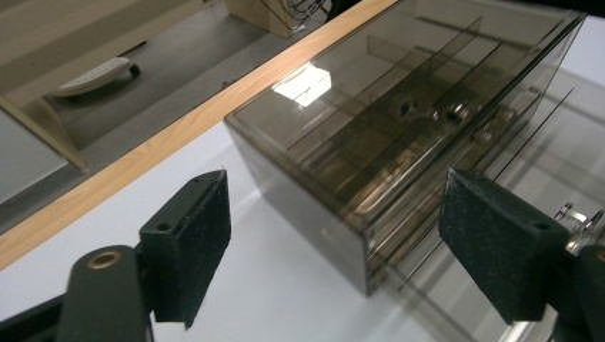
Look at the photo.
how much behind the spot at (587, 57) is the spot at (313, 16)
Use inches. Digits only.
54.9
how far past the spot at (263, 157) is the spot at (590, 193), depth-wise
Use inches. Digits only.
2.0
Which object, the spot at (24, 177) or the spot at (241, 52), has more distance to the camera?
spot at (241, 52)
